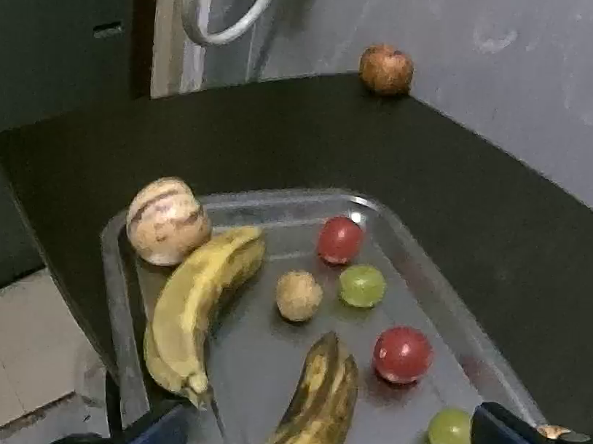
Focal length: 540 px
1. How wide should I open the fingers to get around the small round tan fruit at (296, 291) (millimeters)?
26 millimeters
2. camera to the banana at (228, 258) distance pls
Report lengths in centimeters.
29.4 centimeters
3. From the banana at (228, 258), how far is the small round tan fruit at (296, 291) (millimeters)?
42 millimeters
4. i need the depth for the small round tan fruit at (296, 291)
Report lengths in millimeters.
301 millimeters
